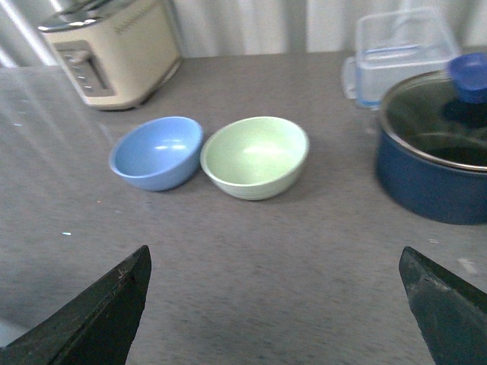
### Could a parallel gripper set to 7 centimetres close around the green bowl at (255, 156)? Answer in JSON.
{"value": false}

